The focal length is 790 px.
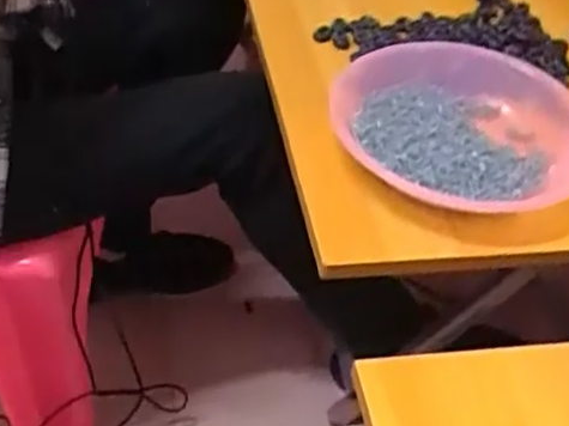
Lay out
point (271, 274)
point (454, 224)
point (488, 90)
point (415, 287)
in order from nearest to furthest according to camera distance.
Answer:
point (454, 224) < point (488, 90) < point (415, 287) < point (271, 274)

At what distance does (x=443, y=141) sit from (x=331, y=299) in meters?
0.481

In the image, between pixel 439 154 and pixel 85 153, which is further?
pixel 85 153

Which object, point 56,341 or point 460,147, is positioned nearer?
point 460,147

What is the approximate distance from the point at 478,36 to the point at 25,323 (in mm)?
519

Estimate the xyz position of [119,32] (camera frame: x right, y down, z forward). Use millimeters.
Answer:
(-189, -206, 880)

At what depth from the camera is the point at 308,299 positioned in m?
1.056

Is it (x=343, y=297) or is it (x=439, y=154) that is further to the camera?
(x=343, y=297)

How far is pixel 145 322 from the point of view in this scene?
1057 mm

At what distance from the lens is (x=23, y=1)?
56.3 centimetres

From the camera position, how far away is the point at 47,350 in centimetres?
81.2

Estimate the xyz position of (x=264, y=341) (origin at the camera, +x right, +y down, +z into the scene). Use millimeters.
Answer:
(-28, 175, 1075)

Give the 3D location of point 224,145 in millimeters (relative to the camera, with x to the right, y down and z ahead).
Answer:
(-58, -65, 754)

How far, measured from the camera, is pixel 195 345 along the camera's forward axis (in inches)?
42.23

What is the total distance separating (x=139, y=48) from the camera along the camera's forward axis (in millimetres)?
906

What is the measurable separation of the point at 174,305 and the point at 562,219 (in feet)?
2.022

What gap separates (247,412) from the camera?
3.278 ft

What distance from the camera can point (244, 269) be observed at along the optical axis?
3.865 ft

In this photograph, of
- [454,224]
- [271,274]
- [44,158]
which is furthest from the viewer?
[271,274]

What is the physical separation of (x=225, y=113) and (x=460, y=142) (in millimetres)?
246

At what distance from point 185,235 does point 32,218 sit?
1.089 ft

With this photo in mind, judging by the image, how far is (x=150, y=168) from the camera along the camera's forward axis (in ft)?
2.511

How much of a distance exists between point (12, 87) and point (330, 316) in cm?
53.5
